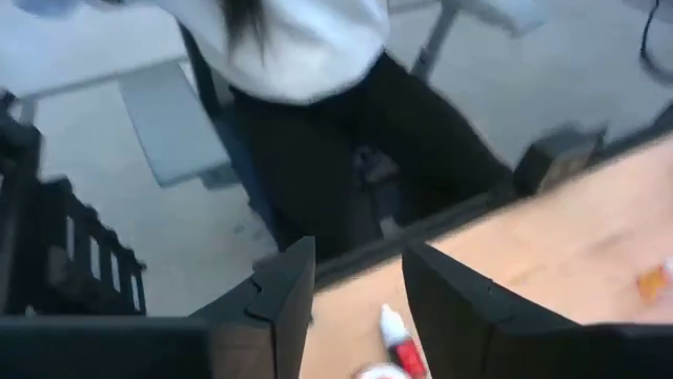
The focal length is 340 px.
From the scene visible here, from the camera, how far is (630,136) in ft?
1.114

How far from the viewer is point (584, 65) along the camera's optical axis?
1.290 meters

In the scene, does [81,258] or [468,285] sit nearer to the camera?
[468,285]

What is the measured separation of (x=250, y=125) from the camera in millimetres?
621

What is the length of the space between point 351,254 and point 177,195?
0.884 meters

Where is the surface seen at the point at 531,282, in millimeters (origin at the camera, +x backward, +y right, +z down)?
(-253, 148, 68)

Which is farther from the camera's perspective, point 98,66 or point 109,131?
point 98,66

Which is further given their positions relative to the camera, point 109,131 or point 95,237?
point 109,131

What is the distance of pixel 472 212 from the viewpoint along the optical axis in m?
0.291

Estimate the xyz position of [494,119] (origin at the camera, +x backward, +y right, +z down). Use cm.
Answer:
(-113.6, 53.6, -23.9)

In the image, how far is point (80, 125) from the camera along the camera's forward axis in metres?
1.204

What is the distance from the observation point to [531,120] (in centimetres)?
112.6

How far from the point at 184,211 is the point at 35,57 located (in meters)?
1.061

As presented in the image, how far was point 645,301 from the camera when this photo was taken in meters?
0.243

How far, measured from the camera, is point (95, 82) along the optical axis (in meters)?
1.346

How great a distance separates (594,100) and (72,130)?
182.8cm

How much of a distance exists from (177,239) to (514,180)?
867 millimetres

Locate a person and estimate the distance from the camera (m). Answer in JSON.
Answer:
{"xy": [314, 63], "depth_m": 0.552}
